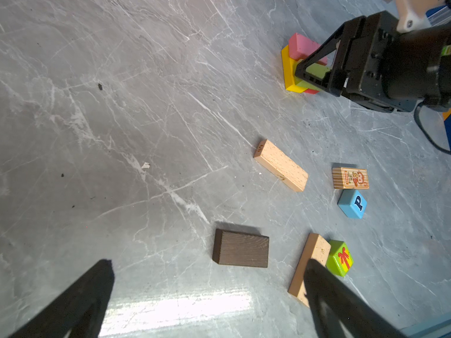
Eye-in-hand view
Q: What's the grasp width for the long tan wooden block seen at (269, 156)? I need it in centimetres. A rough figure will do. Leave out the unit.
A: 3
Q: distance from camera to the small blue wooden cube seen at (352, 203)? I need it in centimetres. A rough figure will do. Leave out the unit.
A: 28
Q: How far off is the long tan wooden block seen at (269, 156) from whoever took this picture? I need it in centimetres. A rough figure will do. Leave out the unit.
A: 24
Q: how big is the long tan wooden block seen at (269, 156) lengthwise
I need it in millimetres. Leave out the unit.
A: 78
